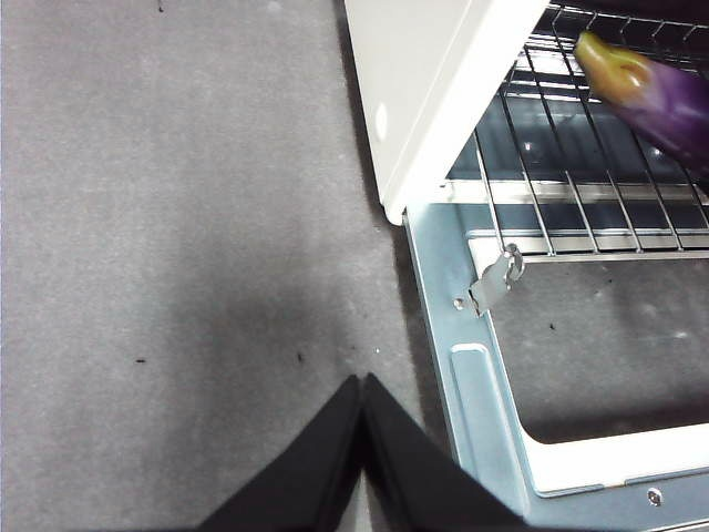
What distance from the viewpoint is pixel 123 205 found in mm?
273

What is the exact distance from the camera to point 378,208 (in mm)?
309

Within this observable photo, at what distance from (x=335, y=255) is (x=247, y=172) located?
74mm

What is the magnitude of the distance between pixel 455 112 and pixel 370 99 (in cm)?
10.0

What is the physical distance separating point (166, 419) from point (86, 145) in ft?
0.536

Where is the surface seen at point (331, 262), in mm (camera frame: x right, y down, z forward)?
(-18, -3, 285)

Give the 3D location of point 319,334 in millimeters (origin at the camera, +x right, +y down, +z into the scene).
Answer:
(-23, 35, 263)

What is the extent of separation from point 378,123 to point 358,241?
0.067m

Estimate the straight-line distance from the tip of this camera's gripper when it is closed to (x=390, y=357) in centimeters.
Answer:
14.4

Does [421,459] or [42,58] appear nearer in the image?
[421,459]

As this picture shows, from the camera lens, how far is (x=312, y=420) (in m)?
0.097

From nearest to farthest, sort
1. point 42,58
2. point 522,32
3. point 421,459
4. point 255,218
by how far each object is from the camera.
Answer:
point 421,459 < point 522,32 < point 255,218 < point 42,58

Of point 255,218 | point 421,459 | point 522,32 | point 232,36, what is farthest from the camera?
point 232,36

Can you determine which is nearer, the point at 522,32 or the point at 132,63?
the point at 522,32

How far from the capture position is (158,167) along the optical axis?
0.289m

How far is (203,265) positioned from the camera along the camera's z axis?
267 mm

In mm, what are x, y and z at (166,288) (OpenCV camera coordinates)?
(-100, 11, 256)

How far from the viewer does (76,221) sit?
0.263m

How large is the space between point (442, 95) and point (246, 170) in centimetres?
14.7

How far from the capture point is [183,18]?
1.147ft

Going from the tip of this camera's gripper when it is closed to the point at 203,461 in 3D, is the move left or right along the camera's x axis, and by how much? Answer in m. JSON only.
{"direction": "left", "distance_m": 0.072}

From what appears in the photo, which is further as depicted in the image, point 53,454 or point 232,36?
point 232,36

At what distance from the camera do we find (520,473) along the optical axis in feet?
0.683

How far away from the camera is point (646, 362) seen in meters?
0.299

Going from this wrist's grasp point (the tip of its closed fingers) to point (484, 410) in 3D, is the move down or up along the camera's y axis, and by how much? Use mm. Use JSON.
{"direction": "down", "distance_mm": 32}

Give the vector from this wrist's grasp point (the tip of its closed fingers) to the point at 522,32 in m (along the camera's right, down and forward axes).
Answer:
(0.052, -0.107, 0.044)

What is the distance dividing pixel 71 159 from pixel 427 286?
0.207 m
